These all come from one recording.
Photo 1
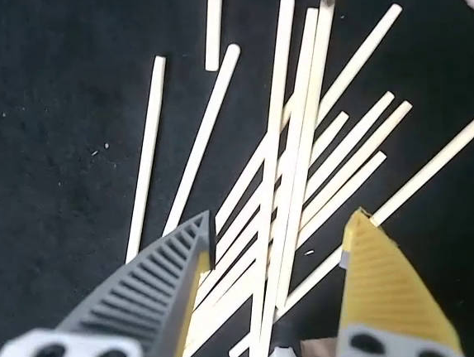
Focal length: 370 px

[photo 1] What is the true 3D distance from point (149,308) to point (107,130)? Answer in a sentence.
The distance from point (149,308) to point (107,130) is 4 inches.
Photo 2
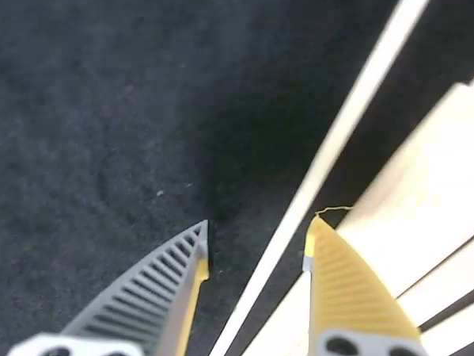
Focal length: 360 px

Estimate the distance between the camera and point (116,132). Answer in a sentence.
Point (116,132) appears at a camera distance of 4 inches.
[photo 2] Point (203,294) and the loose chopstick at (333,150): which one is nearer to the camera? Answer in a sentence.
Measured from the camera, the closer of point (203,294) and the loose chopstick at (333,150) is the loose chopstick at (333,150).
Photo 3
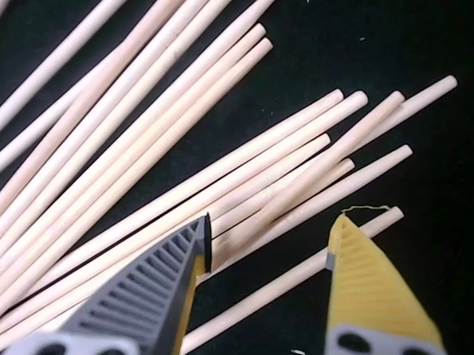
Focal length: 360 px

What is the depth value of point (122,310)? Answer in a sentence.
Along the camera's viewing axis, point (122,310) is 3 inches out.
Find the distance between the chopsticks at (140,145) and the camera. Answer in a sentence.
The scene depth at the chopsticks at (140,145) is 5 inches.
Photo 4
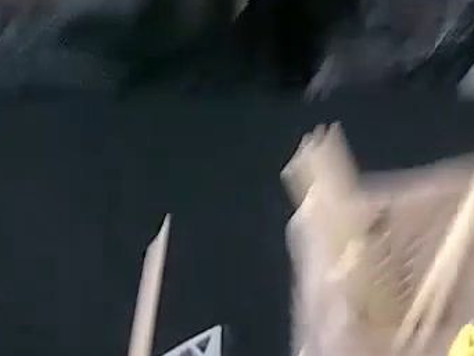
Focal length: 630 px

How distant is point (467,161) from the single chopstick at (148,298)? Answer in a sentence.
distance from the single chopstick at (148,298) to point (467,161) is roughly 9 inches
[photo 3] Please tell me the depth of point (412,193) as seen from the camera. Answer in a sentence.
Looking through the camera, point (412,193) is about 5 inches away.
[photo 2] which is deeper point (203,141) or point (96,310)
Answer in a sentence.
Seen from the camera, of point (203,141) and point (96,310) the further one is point (203,141).
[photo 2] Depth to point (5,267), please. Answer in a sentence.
The distance between the lens and point (5,267) is 5 inches.
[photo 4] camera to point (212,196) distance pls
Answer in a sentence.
Point (212,196) appears at a camera distance of 15 inches.
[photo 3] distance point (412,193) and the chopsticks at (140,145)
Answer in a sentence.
The straight-line distance between point (412,193) and the chopsticks at (140,145) is 4 inches.
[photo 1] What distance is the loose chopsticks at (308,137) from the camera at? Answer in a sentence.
The distance from the camera to the loose chopsticks at (308,137) is 7 inches.
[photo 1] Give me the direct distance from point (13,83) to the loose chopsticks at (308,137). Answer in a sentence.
In the real scene, point (13,83) and the loose chopsticks at (308,137) are separated by 5 inches, point to point.
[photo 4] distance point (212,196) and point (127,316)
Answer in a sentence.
The vector from point (212,196) to point (127,316) has a length of 4 inches.
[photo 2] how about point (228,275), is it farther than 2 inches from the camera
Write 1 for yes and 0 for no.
1
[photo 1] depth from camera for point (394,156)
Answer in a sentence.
Point (394,156) sits 7 inches from the camera.
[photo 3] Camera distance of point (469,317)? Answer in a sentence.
The scene depth at point (469,317) is 5 inches.
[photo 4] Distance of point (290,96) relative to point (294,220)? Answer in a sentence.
Measured point to point, point (294,220) and point (290,96) are 4 inches apart.
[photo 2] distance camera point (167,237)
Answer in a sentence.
The camera sees point (167,237) at a depth of 5 inches.
